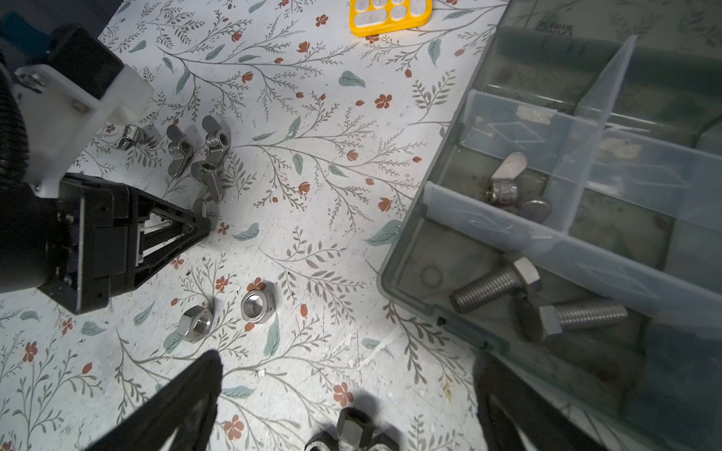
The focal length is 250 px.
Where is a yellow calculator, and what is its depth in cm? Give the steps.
Position in the image: (377, 16)
Endpoints: (350, 18), (429, 18)
Size in pixels = 429 − 350 = 79 px
True size ≈ 8.3 cm
Depth = focal length × true size / size in pixels = 250 × 8.3 / 79 = 26.3 cm
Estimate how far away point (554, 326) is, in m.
0.142
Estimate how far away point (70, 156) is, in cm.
14.7
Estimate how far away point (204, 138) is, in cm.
29.0
